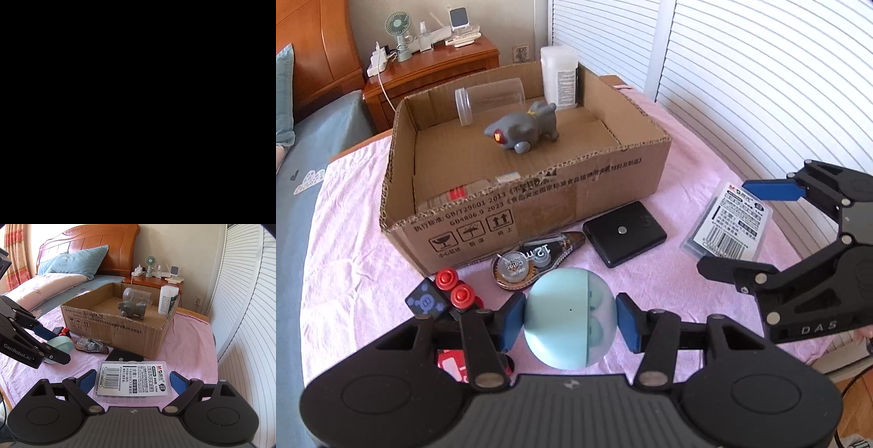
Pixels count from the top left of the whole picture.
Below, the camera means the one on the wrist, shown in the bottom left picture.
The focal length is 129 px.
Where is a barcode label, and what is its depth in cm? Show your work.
Location: (132, 379)
Edge pixels: (97, 378), (168, 379)
Apparent span = sqrt((168 - 97)**2 + (379 - 378)**2) = 71 px
True span ~ 7.7 cm
Depth = focal length * true span / apparent span = 129 * 7.7 / 71 = 14.0 cm
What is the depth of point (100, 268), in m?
1.153
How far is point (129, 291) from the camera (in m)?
0.405
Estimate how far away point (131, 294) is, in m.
0.406
